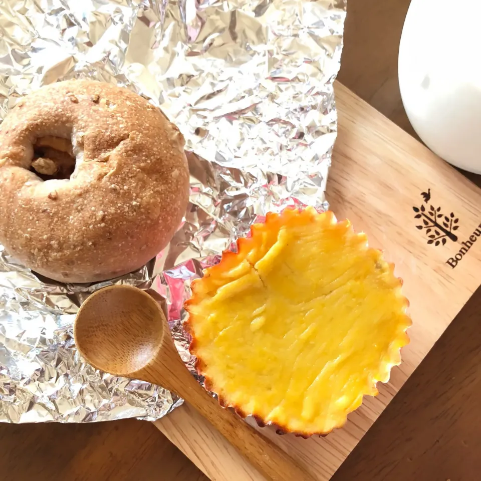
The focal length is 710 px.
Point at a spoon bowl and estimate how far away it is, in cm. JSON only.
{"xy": [118, 332], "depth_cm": 30.9}
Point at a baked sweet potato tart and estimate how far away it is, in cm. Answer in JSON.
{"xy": [297, 322], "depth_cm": 29.7}
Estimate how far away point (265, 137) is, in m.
0.34
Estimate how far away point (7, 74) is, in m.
0.33
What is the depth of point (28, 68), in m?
0.33
